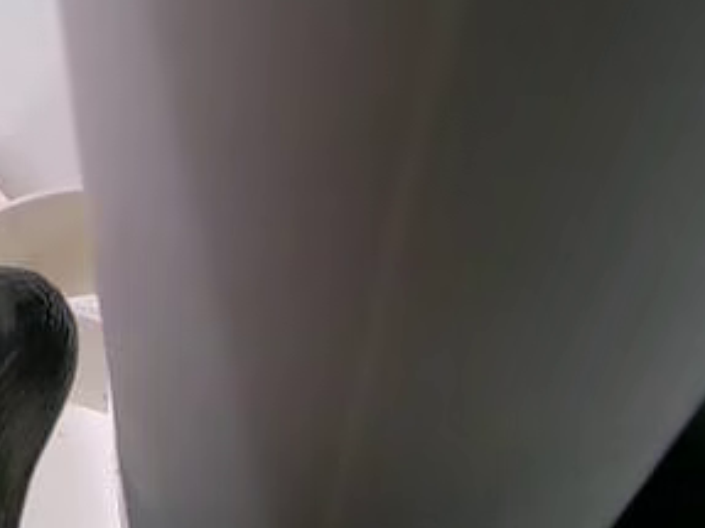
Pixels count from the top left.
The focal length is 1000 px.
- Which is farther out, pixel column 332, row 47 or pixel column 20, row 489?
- pixel column 20, row 489
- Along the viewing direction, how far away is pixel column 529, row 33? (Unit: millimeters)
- 48 millimeters
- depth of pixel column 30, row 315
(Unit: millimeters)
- 80 millimeters
